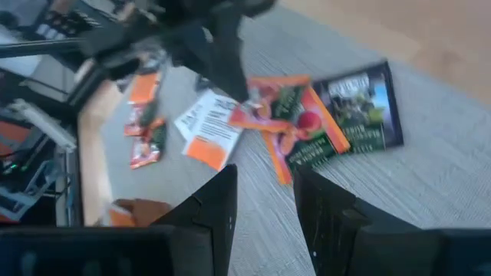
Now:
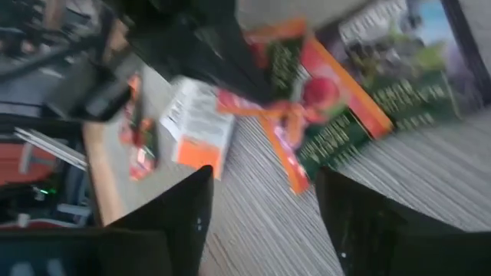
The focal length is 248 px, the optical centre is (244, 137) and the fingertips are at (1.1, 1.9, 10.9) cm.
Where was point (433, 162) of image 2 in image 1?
[369, 173]
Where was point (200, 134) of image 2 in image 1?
[212, 136]
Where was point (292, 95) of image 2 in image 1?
[290, 120]
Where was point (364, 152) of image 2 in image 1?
[330, 162]
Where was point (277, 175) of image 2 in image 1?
[268, 173]
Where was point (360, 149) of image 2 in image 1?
[328, 160]
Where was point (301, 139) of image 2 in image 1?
[291, 149]
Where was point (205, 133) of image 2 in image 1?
[216, 136]
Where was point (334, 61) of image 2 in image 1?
[322, 104]
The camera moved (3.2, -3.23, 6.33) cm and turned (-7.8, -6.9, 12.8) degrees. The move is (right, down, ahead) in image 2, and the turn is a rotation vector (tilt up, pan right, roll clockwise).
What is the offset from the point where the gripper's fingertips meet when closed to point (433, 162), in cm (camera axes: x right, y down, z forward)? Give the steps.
Same point in image 1: (369, 173)
Lens distortion: small
Corrected for the turn = (369, 173) rotated by (7.8, 6.9, -12.8) degrees = (410, 107)
Disparity in y = 107 - 162 = -55 px
Pixels from centre = 107 - 137 = -30 px
Depth = (focal length * move down - pixels from centre * move ahead) / disparity = (248 * (-3.23) - (-30) * 6.33) / (-55) = (-801.04 - (-189.9)) / (-55) = -611.14 / (-55) = 11.1 cm
Right of the camera = (x - centre x) * depth / focal length = (433 - 244) * 11.1 / 248 = 8.5 cm
Down from the camera = (y - centre y) * depth / focal length = (162 - 137) * 11.1 / 248 = 1.1 cm
Offset = (right, down, depth) - fingertips = (8.5, 1.1, 11.1) - (1.1, 1.9, 10.9) = (7.4, -0.8, 0.2) cm
Between the fingers? no
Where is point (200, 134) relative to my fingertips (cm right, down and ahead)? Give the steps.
Same point in image 1: (212, 136)
Lens distortion: small
Corrected for the turn = (212, 136) rotated by (7.8, 6.9, -12.8) degrees = (239, 106)
Disparity in x = 239 - 200 = 39 px
Pixels from centre = 239 - 244 = -5 px
Depth = (focal length * move right - pixels from centre * move ahead) / disparity = (248 * 3.2 - (-5) * 6.33) / 39 = (793.6 - (-31.65)) / 39 = 825.25 / 39 = 21.2 cm
Right of the camera = (x - centre x) * depth / focal length = (200 - 244) * 21.2 / 248 = -3.8 cm
Down from the camera = (y - centre y) * depth / focal length = (134 - 137) * 21.2 / 248 = -0.3 cm
Offset = (right, down, depth) - fingertips = (-3.8, -0.3, 21.2) - (1.1, 1.9, 10.9) = (-4.9, -2.2, 10.3) cm
Between the fingers? no
